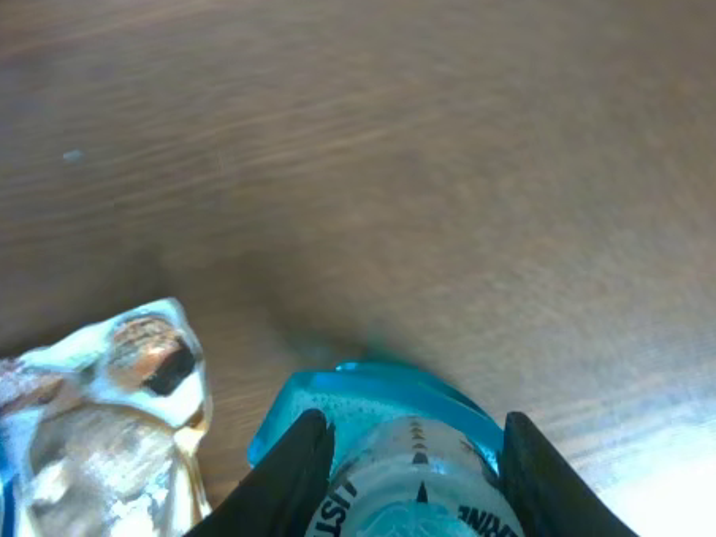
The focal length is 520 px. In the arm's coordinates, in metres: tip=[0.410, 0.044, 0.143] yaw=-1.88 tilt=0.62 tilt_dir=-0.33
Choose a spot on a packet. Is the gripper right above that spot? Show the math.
Packet: pixel (57, 434)
Where the gripper would land: (412, 439)
Gap right in the picture ≈ -0.143 m
Gap up in the picture ≈ -0.019 m
Picture right, in the arm's axes = (cos(yaw), sin(yaw)) = (cos(-1.88), sin(-1.88)) = (-0.304, -0.953)
Picture up, in the arm's axes = (-sin(yaw), cos(yaw)) = (0.953, -0.304)
Move = gap right * picture right + gap up * picture up = -0.143 * (-0.304, -0.953) + (-0.019) * (0.953, -0.304) = (0.025, 0.142) m
New position = tip + move = (0.410, 0.044) + (0.025, 0.142) = (0.435, 0.186) m
Length of the move = sqrt(0.025^2 + 0.142^2) = 0.144 m
Lined up (within 0.02 m)? 0.144 >= 0.02, so no
